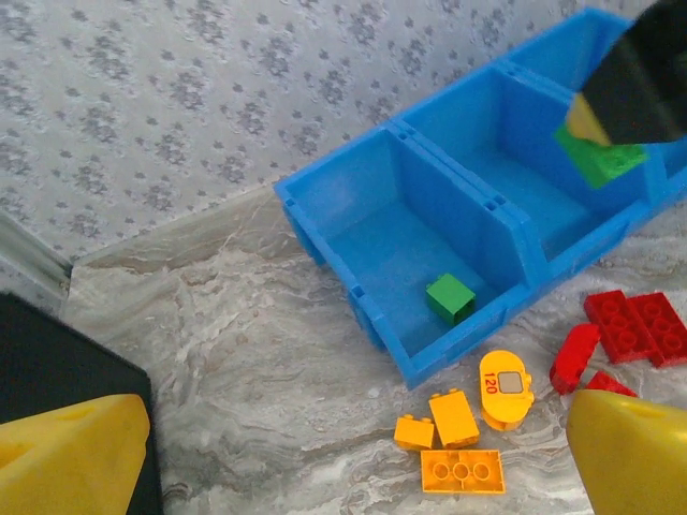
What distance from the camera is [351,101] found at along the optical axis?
0.588m

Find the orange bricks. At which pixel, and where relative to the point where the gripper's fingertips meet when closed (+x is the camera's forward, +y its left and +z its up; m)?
[462,470], offset (0.253, -0.093, -0.141)

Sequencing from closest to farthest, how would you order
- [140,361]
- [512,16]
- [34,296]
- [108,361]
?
[108,361] → [140,361] → [512,16] → [34,296]

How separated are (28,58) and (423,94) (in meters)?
0.481

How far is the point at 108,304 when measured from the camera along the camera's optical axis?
1.840ft

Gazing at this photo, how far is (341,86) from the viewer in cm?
56.8

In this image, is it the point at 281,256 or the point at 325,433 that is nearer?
the point at 325,433

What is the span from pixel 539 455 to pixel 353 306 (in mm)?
202

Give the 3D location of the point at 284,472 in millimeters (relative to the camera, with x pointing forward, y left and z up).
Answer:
(390, 59, -200)

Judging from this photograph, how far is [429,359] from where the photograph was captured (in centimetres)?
36.5

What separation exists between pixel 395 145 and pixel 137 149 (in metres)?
0.340

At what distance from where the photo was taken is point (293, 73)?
21.08 inches

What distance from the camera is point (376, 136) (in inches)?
18.46

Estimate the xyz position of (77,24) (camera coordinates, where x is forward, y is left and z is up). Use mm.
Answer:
(432, 281, 243)

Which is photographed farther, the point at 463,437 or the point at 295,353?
the point at 295,353

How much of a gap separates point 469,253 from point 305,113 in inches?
11.86

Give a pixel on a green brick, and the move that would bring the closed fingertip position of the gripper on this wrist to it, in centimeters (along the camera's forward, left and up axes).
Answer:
(450, 297), offset (32.5, -9.9, -0.4)

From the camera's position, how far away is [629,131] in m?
0.224

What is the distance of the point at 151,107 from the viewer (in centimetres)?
51.5
